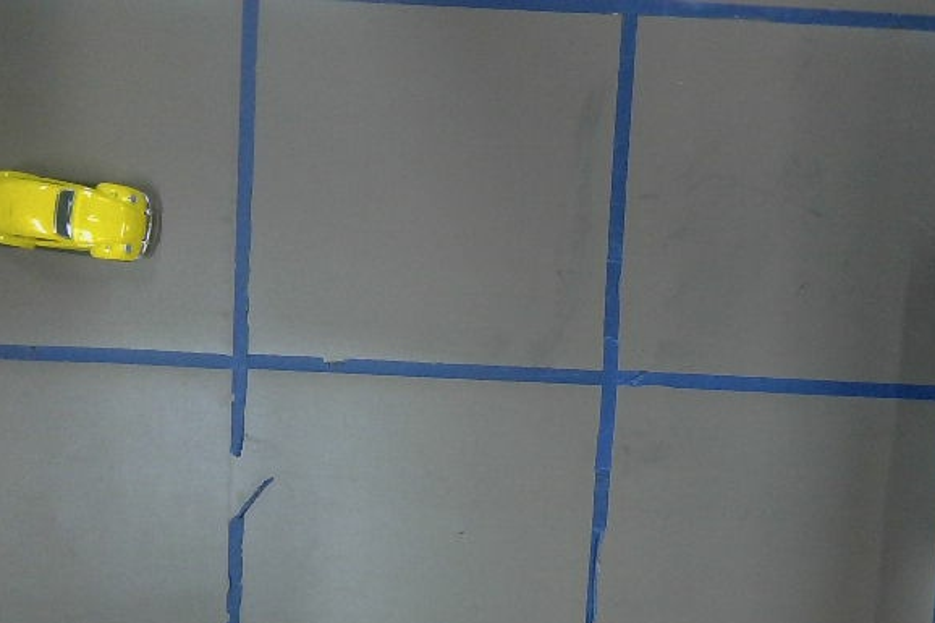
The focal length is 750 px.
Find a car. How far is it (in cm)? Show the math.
Position in the image: (105, 219)
Edges: (69, 248), (77, 184)
Size in pixels = sqrt((77 - 69)^2 + (248 - 184)^2) = 64 px
True size ≈ 4.0 cm
Depth = focal length * true size / size in pixels = 750 * 4.0 / 64 = 46.9 cm
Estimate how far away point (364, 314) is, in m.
0.50
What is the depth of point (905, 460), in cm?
50.7
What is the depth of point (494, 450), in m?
0.51
